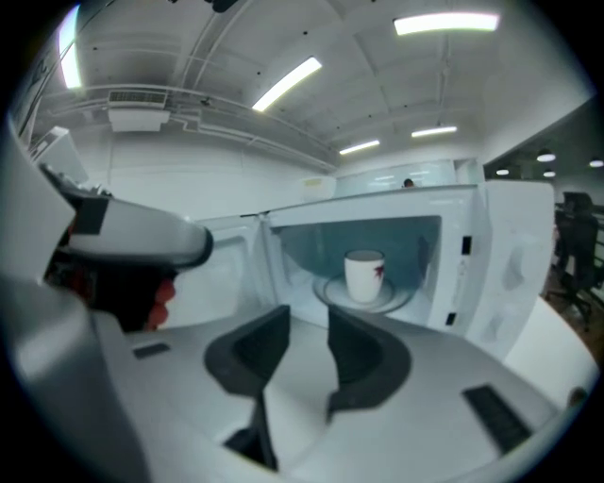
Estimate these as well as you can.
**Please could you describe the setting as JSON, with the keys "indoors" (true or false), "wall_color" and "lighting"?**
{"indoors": true, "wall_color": "white", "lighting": "bright ceiling lights"}

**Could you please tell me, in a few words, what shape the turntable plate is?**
Round and flat.

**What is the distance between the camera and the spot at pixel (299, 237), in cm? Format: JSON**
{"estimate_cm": 38}

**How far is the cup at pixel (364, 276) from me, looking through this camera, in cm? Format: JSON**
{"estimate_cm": 24}

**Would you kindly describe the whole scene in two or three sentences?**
A wide, fisheye view shows a gripper with two dark jaws in front of an open white microwave, with a white mug bearing a red mark inside it. Part of another grey and white device, with something red beneath it, is at the left. Behind them is a bright room with white walls and long ceiling lights.

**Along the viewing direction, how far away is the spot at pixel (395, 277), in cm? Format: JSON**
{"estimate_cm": 32}

